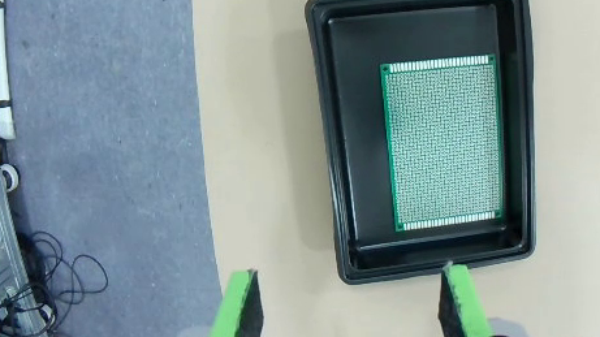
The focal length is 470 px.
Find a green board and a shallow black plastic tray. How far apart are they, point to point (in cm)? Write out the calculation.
Green board: pixel (441, 100), depth ≈ 31.1 cm
Shallow black plastic tray: pixel (363, 29), depth ≈ 29.8 cm
Difference across the image ≈ 6.9 cm
Depth difference = 31.1 − 29.8 = 1.3 cm
Distance = √(difference across the image² + depth difference²) = √(6.9² + 1.3²) = 7.0 cm
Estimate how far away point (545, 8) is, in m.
0.30
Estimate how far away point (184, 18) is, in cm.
112.1
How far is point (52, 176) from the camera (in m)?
1.21
